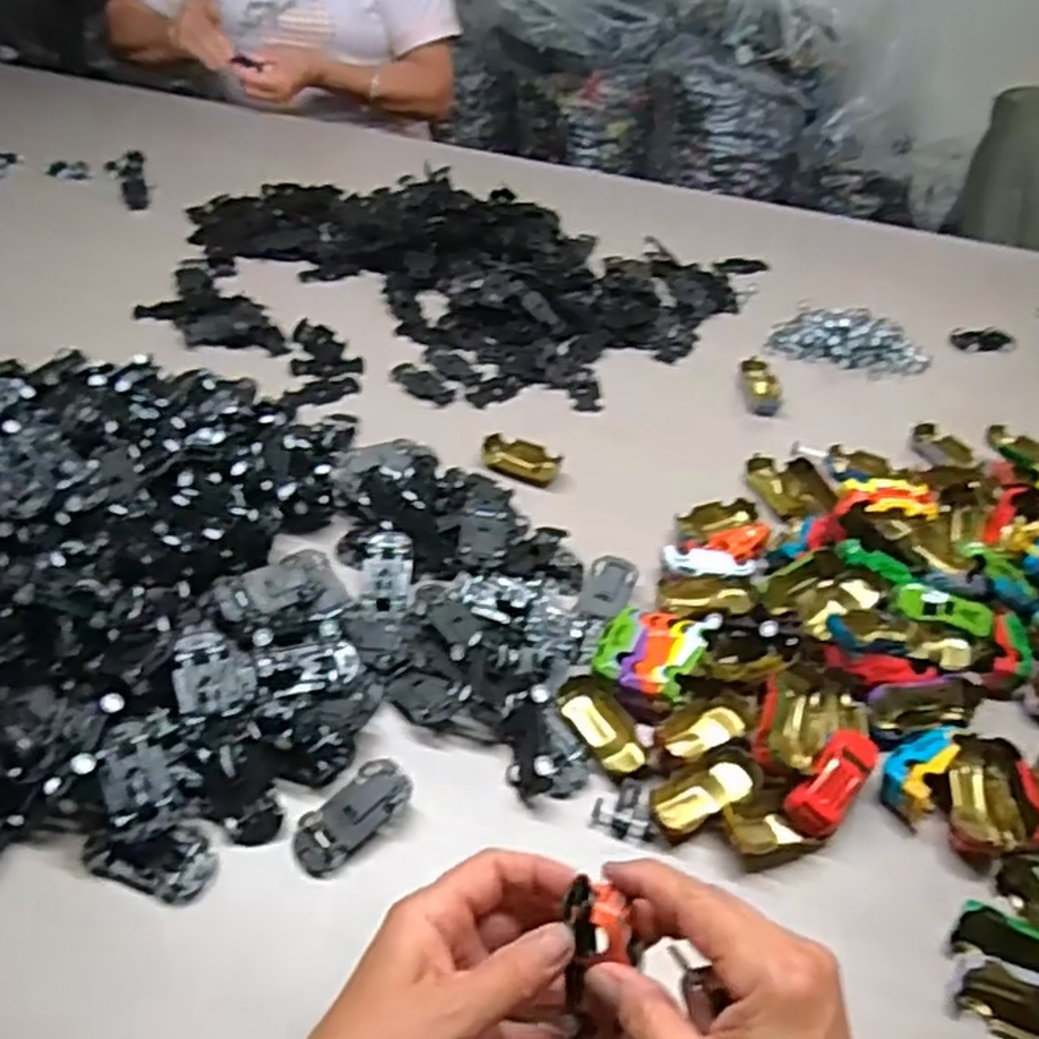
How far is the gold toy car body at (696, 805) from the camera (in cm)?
47.4
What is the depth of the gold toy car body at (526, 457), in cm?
68.0
